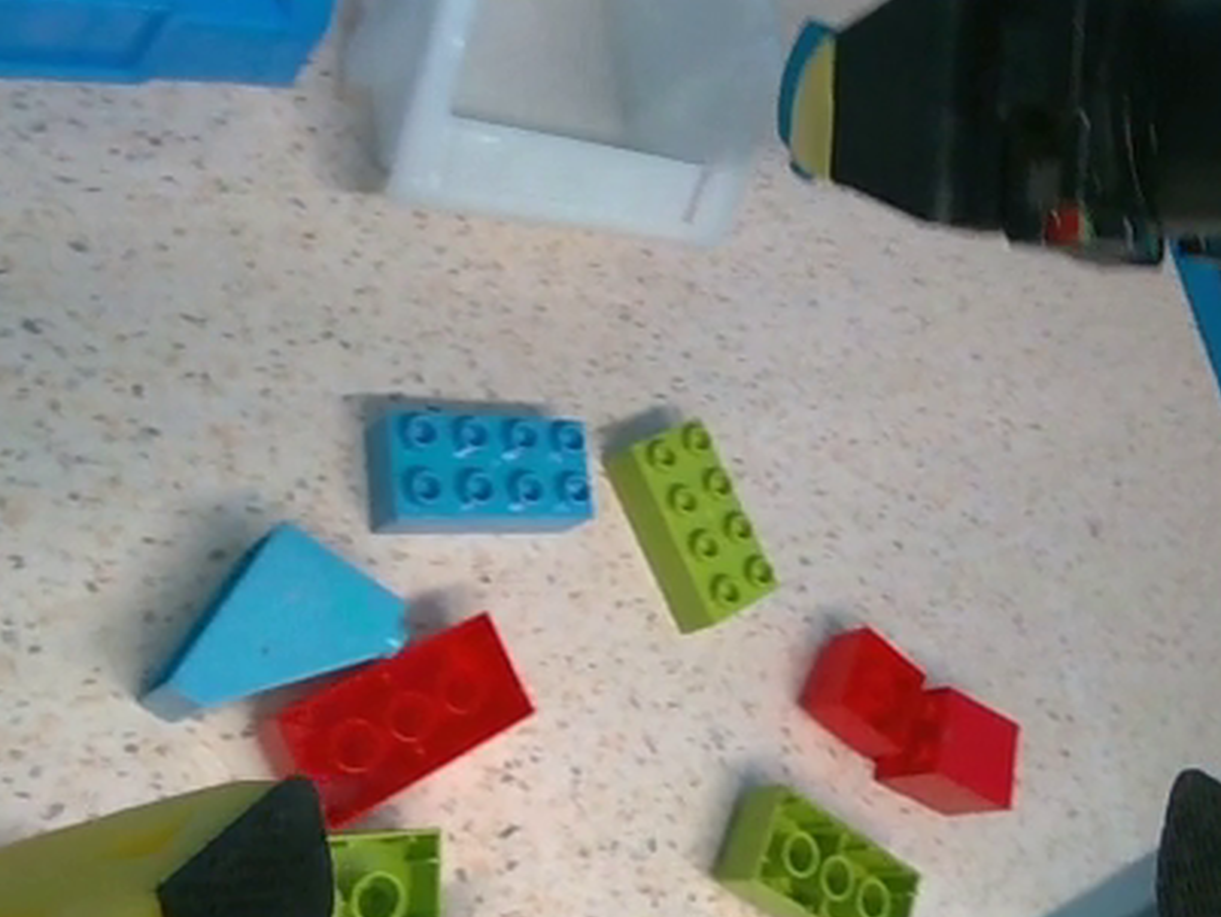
From where the picture was taken, the small green brick located at [797, 863] is about 370 mm away.
For the light blue brick located at [451, 469], the width is 35 mm.
The distance from the camera to the light blue brick located at [451, 469] is 336 mm.
Based on the photo, the length of the light blue brick located at [451, 469] is estimated at 64 mm.
Along the camera's viewing axis, the white bin is 441 mm out.
Going straight from the small green brick located at [797, 863] to the light blue brick located at [451, 469] covers 164 mm.
